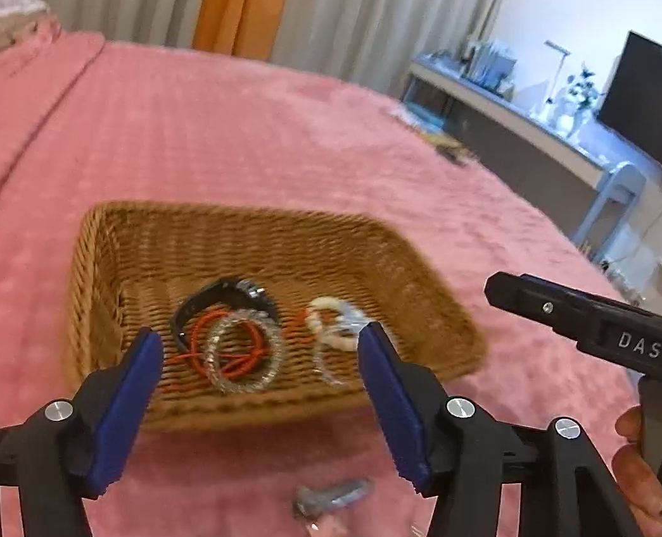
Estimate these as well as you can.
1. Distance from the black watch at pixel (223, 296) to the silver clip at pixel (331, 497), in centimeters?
14.7 cm
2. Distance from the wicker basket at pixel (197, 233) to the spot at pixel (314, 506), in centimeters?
22.2 cm
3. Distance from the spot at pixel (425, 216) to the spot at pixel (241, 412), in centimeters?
47.9 cm
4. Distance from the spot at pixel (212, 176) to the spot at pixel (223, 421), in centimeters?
36.5 cm
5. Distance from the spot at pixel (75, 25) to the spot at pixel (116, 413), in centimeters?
199.6 cm
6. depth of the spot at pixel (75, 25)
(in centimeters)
I'd estimate 126.1 cm.
